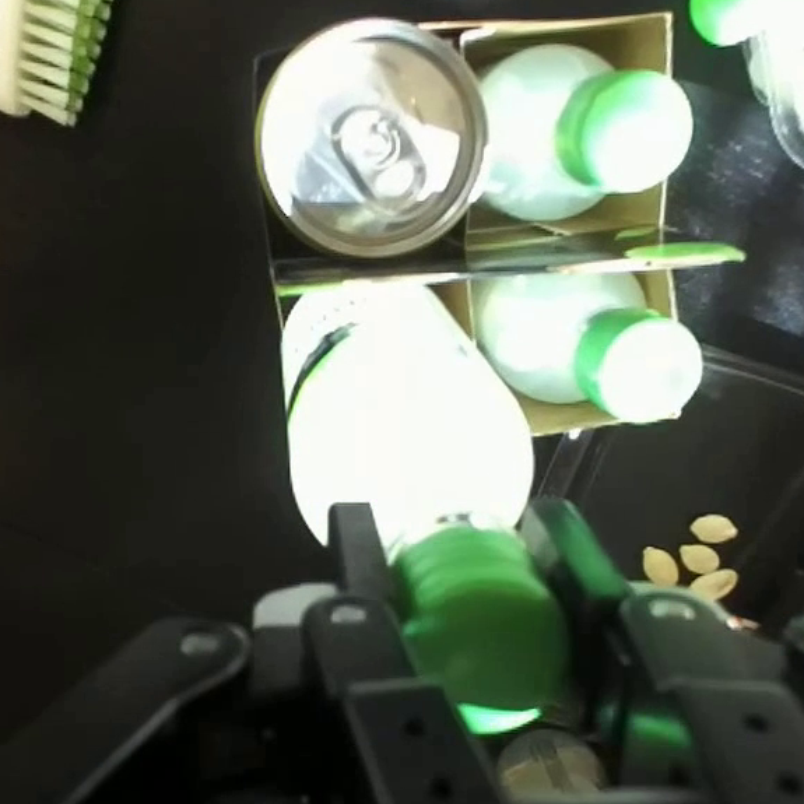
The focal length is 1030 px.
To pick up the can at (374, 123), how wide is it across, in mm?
55 mm

